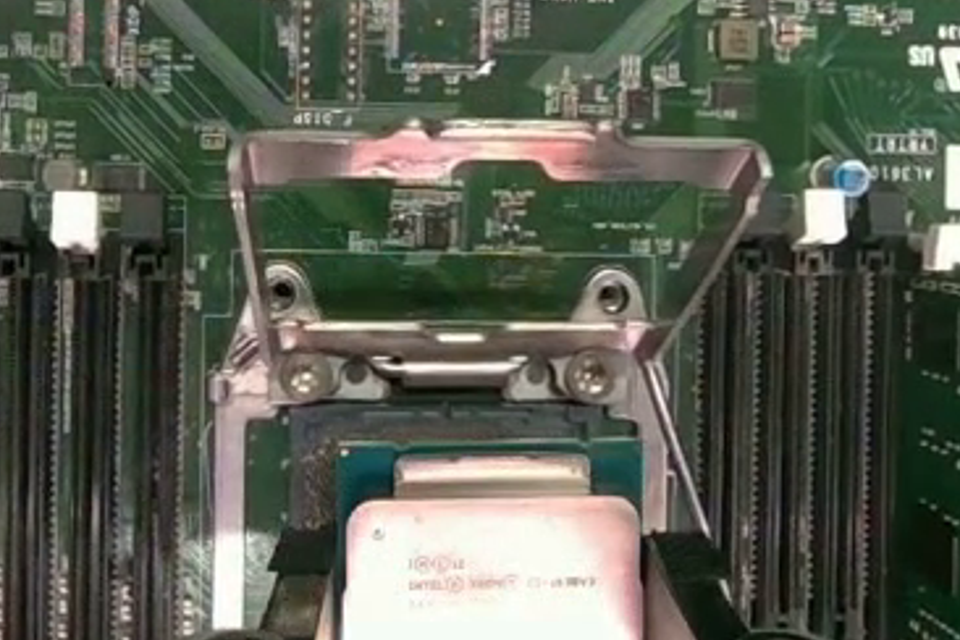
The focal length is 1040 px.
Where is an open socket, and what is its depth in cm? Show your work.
Pixel: (313, 428)
Endpoints: (216, 375), (664, 375)
Size in pixels = 664 - 216 = 448 px
Physical size ≈ 7.6 cm
Distance = focal length × physical size / size in pixels = 1040 × 7.6 / 448 = 17.6 cm
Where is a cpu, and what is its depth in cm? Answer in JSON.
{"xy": [491, 630], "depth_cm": 13.9}
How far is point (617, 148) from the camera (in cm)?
17.9
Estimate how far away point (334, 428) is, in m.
0.17
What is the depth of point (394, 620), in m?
0.14
